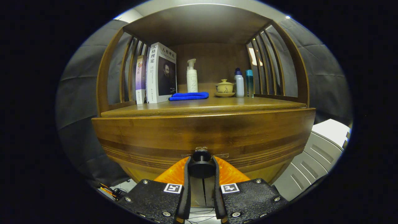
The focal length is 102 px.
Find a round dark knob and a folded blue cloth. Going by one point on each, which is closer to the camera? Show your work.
Round dark knob: at (201, 164), depth: about 11.7 cm
Folded blue cloth: at (188, 96), depth: about 35.2 cm
Comparison: 11.7 < 35.2
Answer: round dark knob
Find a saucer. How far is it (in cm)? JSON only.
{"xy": [224, 95], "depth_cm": 37.1}
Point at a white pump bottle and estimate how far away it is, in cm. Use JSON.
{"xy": [191, 76], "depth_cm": 37.4}
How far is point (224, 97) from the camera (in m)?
0.38
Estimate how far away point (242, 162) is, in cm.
15.6
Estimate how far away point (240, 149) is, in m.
0.15
